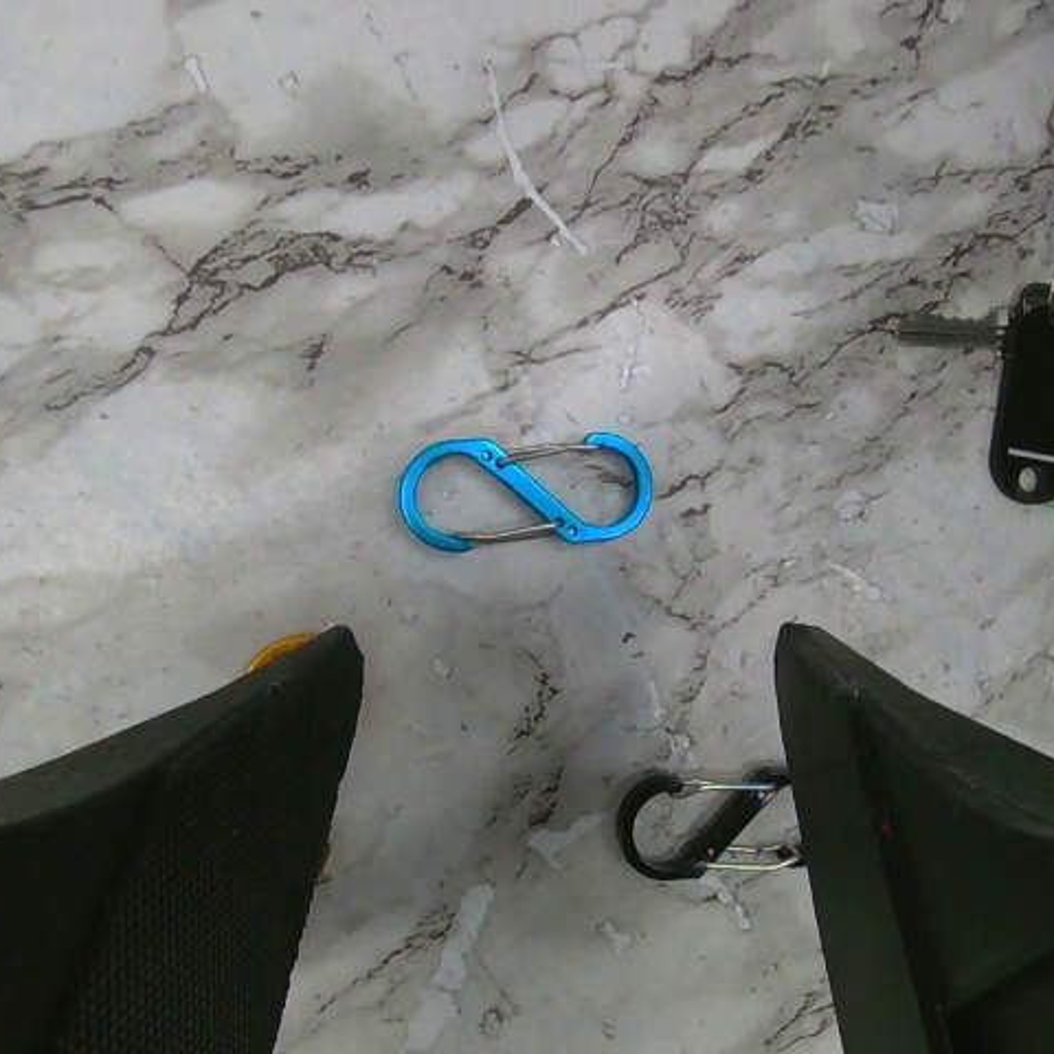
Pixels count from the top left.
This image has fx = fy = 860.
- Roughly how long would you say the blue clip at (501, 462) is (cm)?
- approximately 5.1 cm
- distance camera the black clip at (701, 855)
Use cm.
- approximately 18.5 cm
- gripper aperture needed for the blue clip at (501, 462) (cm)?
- approximately 1.9 cm
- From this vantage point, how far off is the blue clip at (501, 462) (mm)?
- approximately 172 mm
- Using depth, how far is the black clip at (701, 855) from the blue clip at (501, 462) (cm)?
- approximately 9.4 cm
